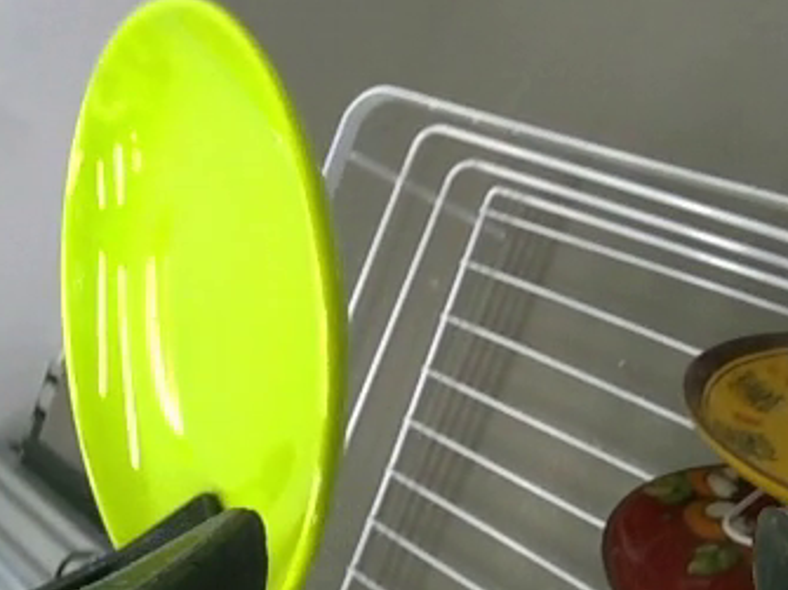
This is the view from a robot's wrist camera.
If this image were split down the middle into two tiles, which tile would hold the part of the yellow plate at pixel (198, 269), right or left?
Left.
If someone blew on the yellow plate at pixel (198, 269) from the side facing away from the middle of the photo, which way would it drift in the image, left or right?
Right.
